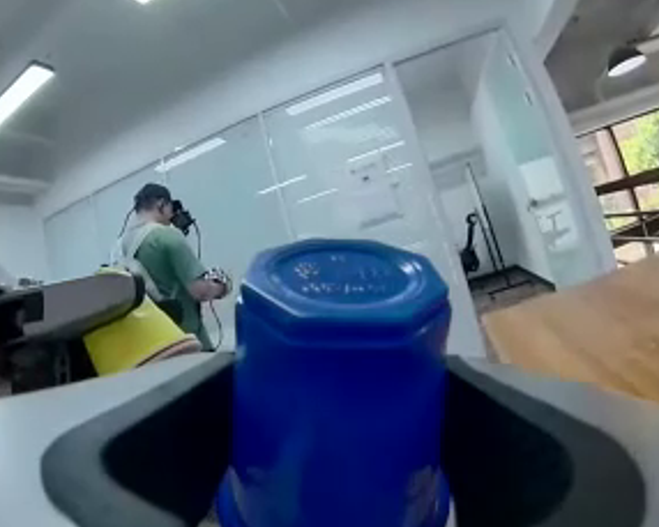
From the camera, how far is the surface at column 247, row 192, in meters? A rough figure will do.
around 2.8 m

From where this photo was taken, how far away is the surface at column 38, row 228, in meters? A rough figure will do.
around 3.9 m

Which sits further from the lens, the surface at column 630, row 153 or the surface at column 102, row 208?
the surface at column 630, row 153

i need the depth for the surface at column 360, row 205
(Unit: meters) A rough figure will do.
around 2.5 m

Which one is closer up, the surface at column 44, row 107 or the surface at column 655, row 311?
the surface at column 655, row 311

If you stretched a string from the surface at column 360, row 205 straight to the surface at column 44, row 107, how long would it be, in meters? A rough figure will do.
around 3.9 m

